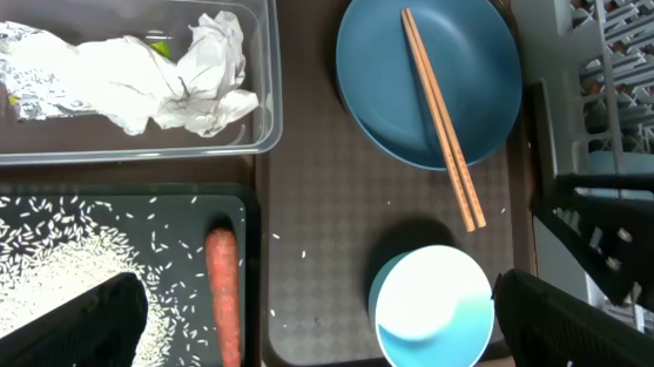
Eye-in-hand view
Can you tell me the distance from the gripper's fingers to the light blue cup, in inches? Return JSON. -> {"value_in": 13.2}
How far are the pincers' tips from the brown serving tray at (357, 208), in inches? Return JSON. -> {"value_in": 11.6}
